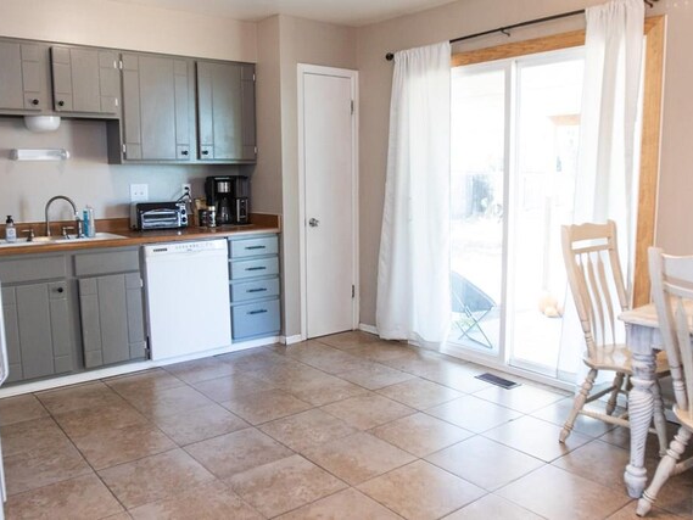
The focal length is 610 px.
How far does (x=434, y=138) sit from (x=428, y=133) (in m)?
0.08

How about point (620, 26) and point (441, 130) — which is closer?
point (620, 26)

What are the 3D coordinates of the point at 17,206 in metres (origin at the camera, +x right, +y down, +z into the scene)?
(-2.27, -0.37, 4.23)

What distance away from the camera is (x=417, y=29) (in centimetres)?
460

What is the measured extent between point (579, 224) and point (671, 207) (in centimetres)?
48

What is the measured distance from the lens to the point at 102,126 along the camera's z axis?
178 inches

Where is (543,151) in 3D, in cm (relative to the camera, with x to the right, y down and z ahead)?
(127, -70, 392)

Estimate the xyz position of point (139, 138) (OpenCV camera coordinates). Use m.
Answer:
(-1.50, -0.88, 4.43)

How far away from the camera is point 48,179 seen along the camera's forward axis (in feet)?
14.2

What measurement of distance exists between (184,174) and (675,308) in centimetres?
376

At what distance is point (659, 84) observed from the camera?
3201mm

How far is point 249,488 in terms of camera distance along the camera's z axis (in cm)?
269

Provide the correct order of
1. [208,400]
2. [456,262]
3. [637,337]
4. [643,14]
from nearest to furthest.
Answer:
[637,337], [643,14], [208,400], [456,262]

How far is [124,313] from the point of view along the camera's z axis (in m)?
4.17

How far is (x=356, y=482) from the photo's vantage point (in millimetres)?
2734

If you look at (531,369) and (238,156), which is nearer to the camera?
(531,369)

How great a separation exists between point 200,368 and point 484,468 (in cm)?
229

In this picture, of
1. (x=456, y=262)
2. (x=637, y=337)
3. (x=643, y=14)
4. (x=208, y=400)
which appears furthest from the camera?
(x=456, y=262)

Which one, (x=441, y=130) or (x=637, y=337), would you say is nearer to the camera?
(x=637, y=337)

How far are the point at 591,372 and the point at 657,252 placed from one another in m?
0.94

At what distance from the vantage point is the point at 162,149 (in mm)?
4537

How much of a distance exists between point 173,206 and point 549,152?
111 inches

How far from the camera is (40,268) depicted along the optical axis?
3.80 m
